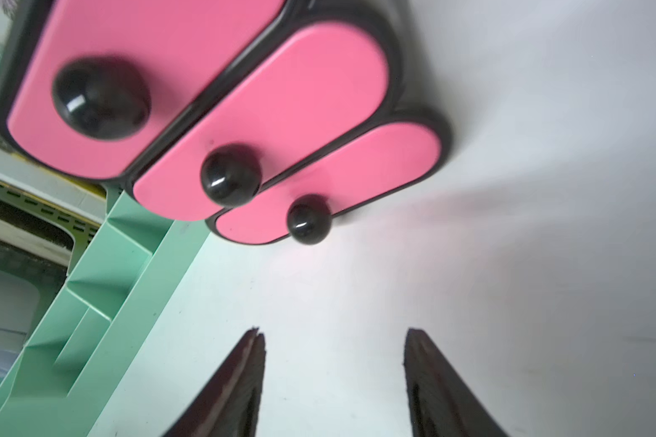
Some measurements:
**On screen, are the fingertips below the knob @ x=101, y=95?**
Yes.

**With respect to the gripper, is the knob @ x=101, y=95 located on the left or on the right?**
I'd say left.

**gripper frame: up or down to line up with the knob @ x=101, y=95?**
It's up in the gripper's frame.

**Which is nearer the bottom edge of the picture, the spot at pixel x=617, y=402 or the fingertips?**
The spot at pixel x=617, y=402 is nearer the bottom of the picture than the fingertips.

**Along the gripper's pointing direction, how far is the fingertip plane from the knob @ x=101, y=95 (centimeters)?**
Looks like 3.6 centimeters.

